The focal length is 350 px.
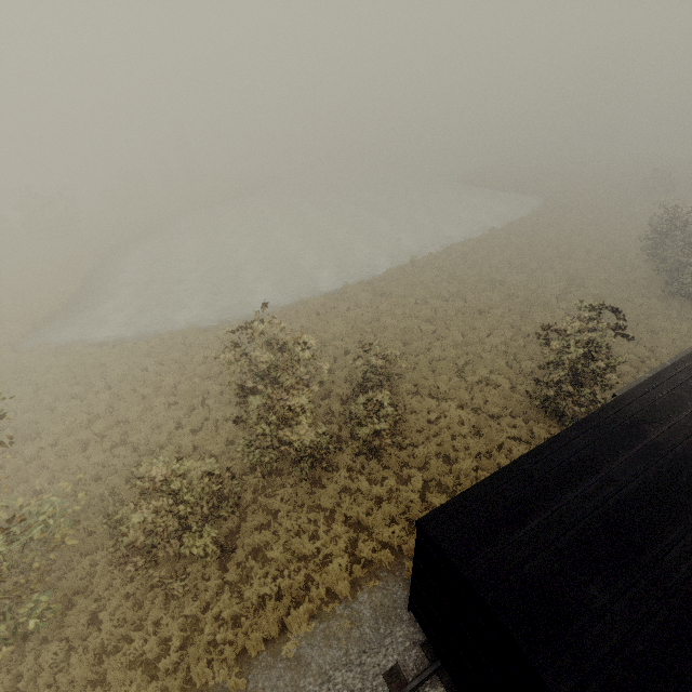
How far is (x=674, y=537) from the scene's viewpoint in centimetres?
493

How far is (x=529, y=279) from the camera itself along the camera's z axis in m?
23.4

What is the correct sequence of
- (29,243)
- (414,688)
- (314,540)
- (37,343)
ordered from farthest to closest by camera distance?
(29,243) → (37,343) → (314,540) → (414,688)

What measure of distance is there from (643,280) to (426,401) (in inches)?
745

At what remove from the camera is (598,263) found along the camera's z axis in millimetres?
26031

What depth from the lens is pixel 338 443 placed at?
13.8 m

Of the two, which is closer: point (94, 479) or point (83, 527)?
point (83, 527)

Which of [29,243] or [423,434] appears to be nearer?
[423,434]

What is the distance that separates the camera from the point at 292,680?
777 cm

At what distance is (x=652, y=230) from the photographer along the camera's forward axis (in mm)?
21188

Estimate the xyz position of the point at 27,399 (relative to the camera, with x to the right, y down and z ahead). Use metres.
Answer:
(-14.81, 2.49, 16.09)

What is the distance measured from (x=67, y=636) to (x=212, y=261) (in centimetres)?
2868

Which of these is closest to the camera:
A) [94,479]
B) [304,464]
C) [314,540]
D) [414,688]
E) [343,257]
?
[414,688]

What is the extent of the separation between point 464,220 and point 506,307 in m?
21.3

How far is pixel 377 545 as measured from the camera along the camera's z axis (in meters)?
10.0

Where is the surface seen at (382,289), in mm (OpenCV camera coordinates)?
(2501, -3920, 23891)

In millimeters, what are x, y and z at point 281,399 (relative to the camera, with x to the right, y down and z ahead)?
(-2151, 1790, 11570)

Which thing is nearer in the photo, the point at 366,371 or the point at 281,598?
the point at 281,598

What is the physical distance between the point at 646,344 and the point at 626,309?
3.44m

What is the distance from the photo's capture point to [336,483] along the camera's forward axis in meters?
12.3
